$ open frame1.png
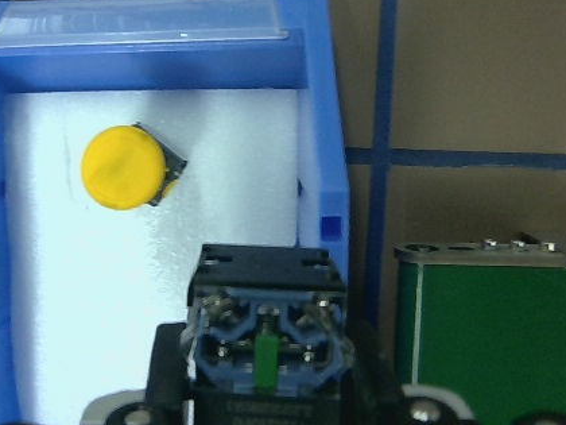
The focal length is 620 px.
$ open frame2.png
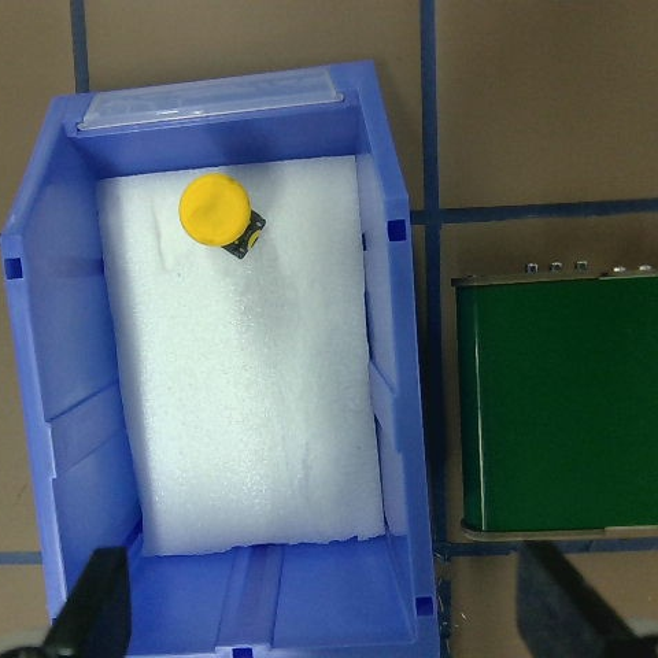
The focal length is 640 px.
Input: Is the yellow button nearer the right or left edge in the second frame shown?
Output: left
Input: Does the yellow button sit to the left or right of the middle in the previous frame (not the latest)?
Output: left
